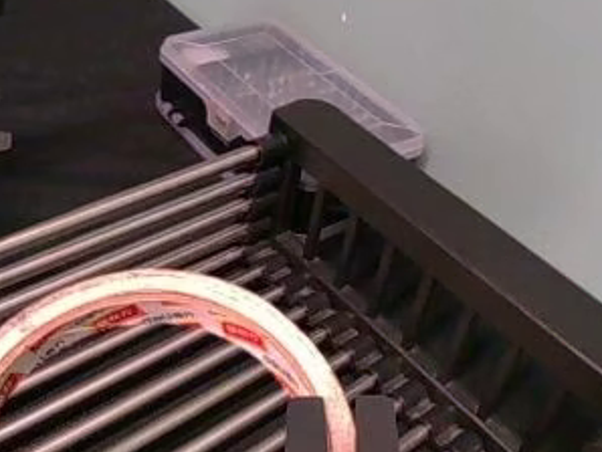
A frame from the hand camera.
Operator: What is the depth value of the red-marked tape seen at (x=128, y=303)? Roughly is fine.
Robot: 197 mm
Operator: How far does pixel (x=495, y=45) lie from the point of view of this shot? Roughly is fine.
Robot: 394 mm
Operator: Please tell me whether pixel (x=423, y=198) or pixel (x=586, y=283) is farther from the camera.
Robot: Pixel (x=586, y=283)
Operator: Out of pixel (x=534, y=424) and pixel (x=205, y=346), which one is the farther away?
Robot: Pixel (x=205, y=346)
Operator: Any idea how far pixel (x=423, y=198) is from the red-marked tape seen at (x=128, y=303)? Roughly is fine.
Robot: 169 mm
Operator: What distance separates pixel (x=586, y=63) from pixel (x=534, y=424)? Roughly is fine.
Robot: 163 mm
